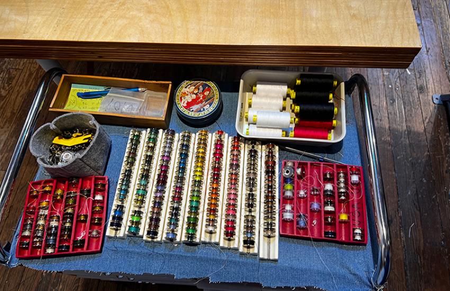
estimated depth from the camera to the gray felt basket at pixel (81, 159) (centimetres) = 74.2
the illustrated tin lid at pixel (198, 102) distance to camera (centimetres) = 83.1
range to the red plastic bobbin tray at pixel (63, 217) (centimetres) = 76.3
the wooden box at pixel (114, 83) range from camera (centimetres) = 85.7
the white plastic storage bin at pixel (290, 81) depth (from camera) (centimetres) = 83.9
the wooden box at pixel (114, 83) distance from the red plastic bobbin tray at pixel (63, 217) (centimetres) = 26.3
